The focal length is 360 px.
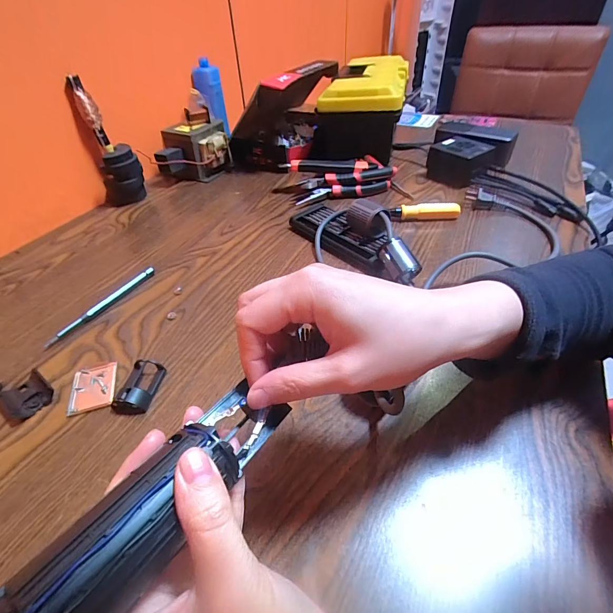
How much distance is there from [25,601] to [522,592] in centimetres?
24.0

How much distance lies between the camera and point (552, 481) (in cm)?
24.3

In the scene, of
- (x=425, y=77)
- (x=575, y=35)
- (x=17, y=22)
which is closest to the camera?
(x=17, y=22)

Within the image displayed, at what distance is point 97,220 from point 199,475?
524 mm

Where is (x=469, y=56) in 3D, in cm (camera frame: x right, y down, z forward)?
(43.2, -66.3, 94.4)

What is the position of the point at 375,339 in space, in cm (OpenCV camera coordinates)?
(3.2, 1.5, 16.4)

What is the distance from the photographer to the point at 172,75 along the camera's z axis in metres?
0.697

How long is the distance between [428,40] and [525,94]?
0.320 m

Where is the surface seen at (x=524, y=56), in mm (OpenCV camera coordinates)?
(583, -669, 953)

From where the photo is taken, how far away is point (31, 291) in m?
0.419

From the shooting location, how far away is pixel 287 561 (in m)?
0.217

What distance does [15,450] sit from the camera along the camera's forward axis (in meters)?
0.275

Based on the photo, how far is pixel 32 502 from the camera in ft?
0.808

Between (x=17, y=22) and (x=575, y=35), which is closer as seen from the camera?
(x=17, y=22)

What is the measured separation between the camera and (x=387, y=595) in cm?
20.3

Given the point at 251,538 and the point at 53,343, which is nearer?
the point at 251,538

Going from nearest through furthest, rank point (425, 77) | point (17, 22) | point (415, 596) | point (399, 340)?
point (399, 340)
point (415, 596)
point (17, 22)
point (425, 77)

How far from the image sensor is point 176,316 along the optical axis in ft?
1.240

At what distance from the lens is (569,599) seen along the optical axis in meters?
0.199

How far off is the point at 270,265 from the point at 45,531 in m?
0.313

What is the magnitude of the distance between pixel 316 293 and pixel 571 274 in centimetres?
18.9

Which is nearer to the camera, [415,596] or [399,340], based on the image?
[399,340]

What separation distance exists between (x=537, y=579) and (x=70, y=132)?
0.773 m
